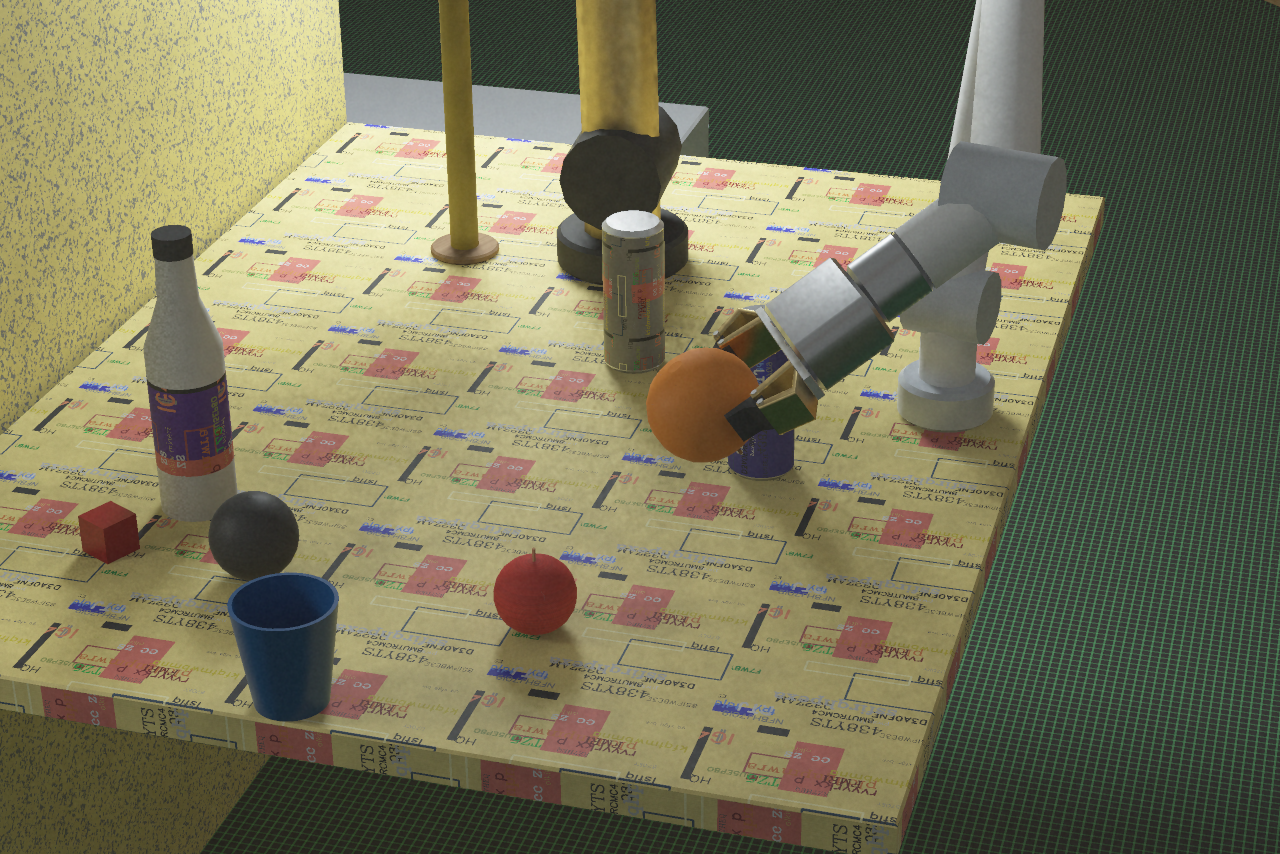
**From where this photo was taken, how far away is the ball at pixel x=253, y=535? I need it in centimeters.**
180 centimetres

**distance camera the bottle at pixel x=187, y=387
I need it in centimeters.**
186 centimetres

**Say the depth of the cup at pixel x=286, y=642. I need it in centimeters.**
163 centimetres

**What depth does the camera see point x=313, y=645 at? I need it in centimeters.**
164 centimetres

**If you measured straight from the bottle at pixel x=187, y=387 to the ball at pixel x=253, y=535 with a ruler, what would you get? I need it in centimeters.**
14 centimetres

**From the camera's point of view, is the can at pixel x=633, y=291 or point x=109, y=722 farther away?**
The can at pixel x=633, y=291

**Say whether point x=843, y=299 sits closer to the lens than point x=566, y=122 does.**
Yep

